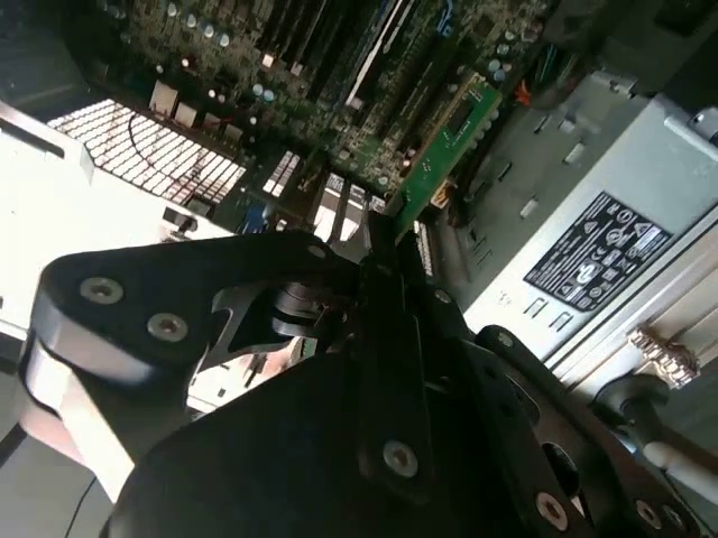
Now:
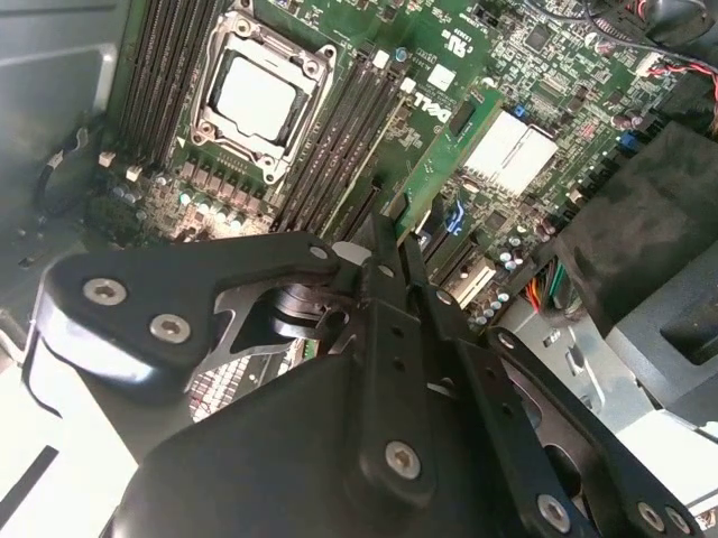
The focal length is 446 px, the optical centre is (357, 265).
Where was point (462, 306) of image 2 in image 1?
hidden
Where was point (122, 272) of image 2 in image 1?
on the gripper
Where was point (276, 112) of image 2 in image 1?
out of view
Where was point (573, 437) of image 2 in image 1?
on the gripper
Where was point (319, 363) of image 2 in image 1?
on the gripper
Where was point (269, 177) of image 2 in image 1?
out of view
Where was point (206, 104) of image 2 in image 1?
out of view
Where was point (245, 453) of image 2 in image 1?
on the gripper
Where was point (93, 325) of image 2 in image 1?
on the gripper
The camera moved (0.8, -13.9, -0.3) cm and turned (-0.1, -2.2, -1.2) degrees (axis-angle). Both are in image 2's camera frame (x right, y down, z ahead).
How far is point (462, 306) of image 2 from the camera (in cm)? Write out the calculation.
In image 1: hidden, so can't triangulate
Estimated depth: about 34.0 cm
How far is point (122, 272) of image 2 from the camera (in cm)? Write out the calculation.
In image 1: it moves with the camera, so can't triangulate
Estimated depth: about 7.9 cm
